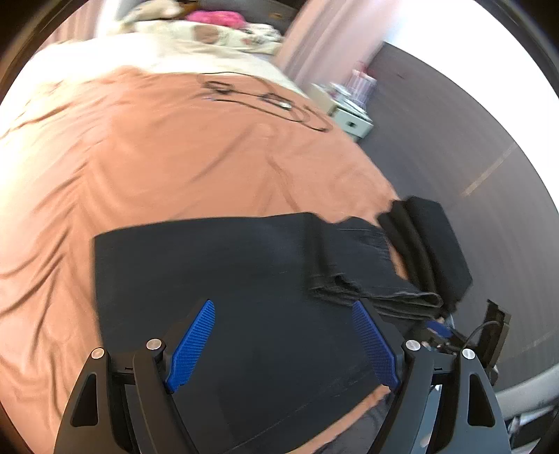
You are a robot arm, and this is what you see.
<question>Locate an orange bedspread and estimate the distance from the camera (cm).</question>
<answer>(140,157), 26.9 cm</answer>
<question>Need depth of point (338,332) from the camera. Answer in a sentence.</question>
<answer>From where the picture was taken, point (338,332) is about 24.2 cm away.</answer>
<question>What's the distance from my viewpoint to the pants at (217,279)? Answer in a sentence.</question>
<answer>The camera's distance to the pants at (217,279) comes out to 21.0 cm.</answer>
